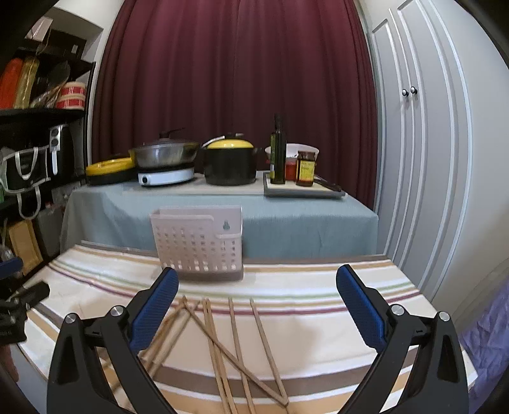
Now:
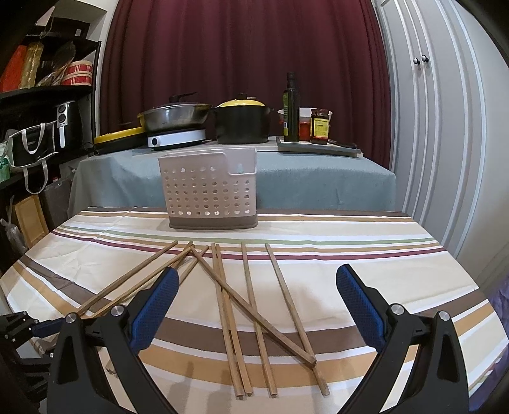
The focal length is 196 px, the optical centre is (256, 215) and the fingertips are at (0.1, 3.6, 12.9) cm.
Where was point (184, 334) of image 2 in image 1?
[183, 380]
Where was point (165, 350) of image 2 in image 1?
[167, 392]
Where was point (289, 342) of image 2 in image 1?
[267, 388]
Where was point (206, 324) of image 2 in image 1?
[201, 372]
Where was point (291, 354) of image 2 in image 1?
[270, 396]
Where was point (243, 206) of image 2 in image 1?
[230, 263]
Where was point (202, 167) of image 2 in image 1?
[191, 228]
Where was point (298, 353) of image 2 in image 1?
[274, 396]
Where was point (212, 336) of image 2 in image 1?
[207, 382]
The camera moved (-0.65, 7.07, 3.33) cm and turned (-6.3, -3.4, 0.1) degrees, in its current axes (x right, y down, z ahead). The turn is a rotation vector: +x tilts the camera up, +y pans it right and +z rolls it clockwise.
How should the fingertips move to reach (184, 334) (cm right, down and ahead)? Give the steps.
In image 1: (183, 380)
Lens distortion: too large to triangulate
Depth ~ 16.7 cm
Right of the camera ~ -7.6 cm
Down from the camera ~ 12.5 cm
From the fingertips = (right, down, depth) - fingertips = (-7.6, 12.5, 16.7) - (0.1, 3.6, 12.9) = (-7.7, 8.9, 3.8) cm
If I closed now, would that point be between the fingertips? no
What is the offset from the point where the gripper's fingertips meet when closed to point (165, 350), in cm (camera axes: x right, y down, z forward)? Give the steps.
In image 1: (167, 392)
Lens distortion: too large to triangulate
Depth ~ 14.5 cm
Right of the camera ~ -9.2 cm
Down from the camera ~ 13.6 cm
From the fingertips = (right, down, depth) - fingertips = (-9.2, 13.6, 14.5) - (0.1, 3.6, 12.9) = (-9.3, 10.0, 1.6) cm
If I closed now, would that point be between the fingertips? no
